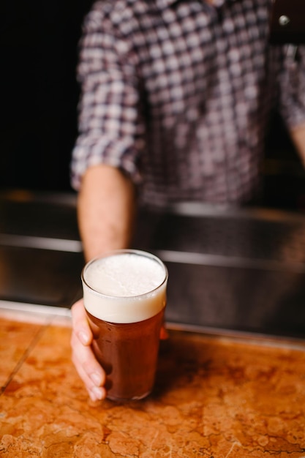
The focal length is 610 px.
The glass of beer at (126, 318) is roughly 0.072 m across.
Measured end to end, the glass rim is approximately 0.092 m.
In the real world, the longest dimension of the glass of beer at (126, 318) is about 0.147 m.
